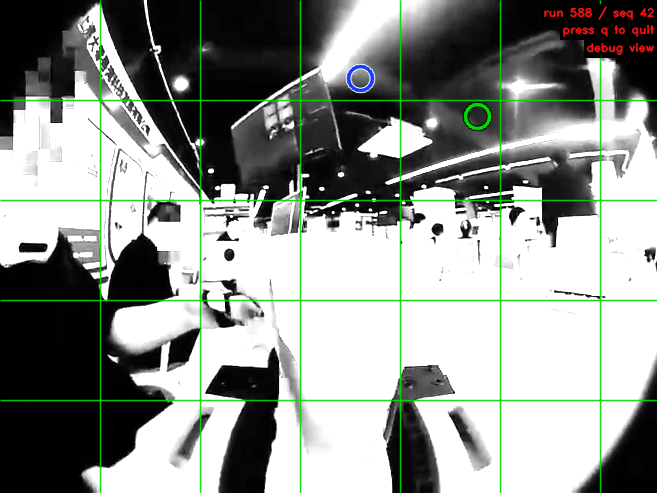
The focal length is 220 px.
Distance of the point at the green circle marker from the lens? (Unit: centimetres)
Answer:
226.7
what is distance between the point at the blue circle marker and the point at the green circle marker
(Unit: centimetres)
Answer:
193.1
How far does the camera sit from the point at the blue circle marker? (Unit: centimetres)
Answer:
196.6
